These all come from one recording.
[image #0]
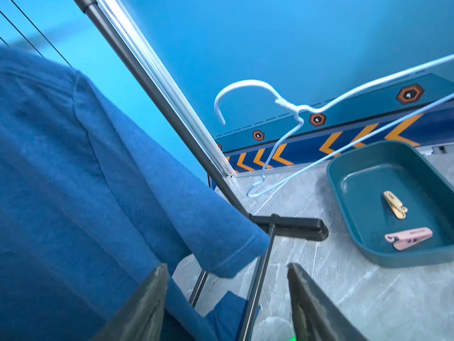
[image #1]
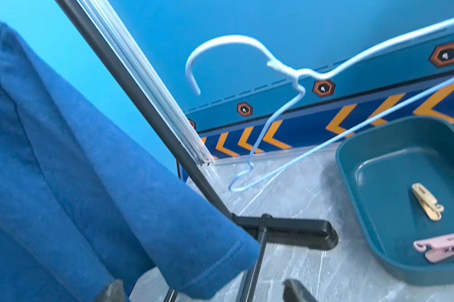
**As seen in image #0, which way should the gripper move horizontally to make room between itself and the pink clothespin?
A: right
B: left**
B

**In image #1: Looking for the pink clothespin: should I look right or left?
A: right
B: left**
A

